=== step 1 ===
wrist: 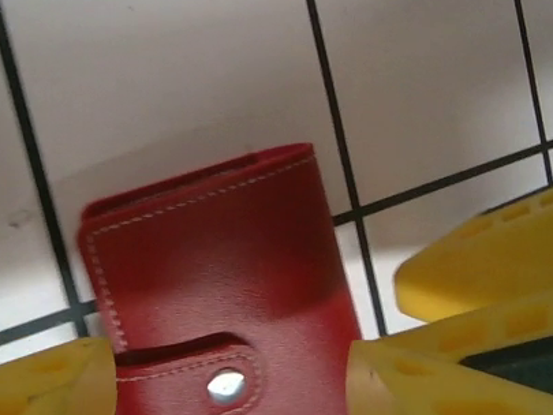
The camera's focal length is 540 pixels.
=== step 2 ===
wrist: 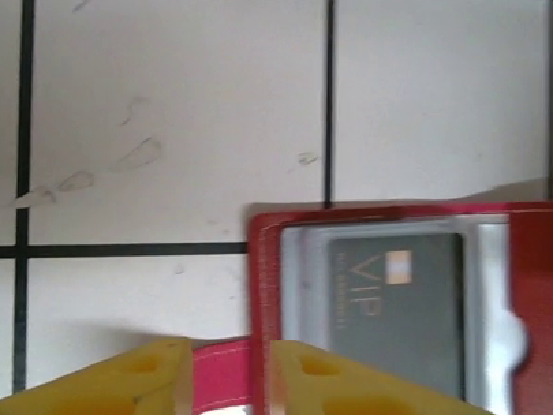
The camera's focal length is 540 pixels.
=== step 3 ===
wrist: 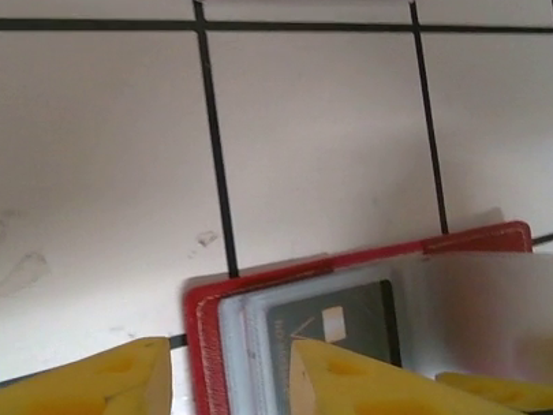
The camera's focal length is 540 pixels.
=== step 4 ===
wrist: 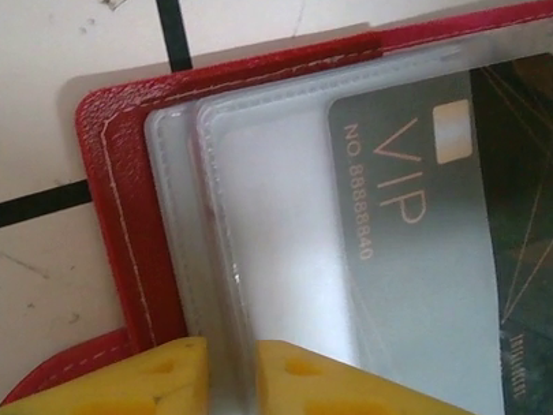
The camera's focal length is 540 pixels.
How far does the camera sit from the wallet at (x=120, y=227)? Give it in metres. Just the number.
0.087
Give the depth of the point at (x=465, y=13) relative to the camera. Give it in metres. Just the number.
0.112
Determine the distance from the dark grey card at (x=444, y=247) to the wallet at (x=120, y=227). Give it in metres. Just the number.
0.063
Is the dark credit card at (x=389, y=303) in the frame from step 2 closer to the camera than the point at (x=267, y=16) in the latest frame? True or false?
false
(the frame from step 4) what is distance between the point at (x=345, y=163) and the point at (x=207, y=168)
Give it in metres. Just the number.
0.026
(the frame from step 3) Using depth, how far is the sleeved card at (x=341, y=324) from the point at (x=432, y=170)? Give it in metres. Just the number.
0.080
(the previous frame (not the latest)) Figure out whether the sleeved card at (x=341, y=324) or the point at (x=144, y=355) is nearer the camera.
point at (x=144, y=355)
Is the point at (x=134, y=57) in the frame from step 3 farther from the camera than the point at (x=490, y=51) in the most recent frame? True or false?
true
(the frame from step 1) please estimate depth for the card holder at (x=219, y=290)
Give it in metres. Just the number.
0.150
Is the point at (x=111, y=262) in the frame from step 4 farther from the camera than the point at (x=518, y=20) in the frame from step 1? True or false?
false
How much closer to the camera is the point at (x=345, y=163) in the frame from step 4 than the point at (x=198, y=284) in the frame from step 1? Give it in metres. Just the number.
0.051
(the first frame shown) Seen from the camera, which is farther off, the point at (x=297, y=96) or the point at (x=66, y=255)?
point at (x=297, y=96)
